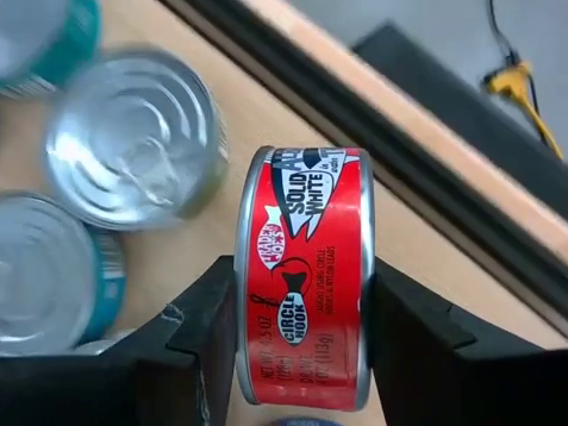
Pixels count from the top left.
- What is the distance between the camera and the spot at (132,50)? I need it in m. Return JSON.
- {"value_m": 0.18}
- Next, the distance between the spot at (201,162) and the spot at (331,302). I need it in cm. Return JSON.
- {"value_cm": 10}
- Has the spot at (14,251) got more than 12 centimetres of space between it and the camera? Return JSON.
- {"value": true}
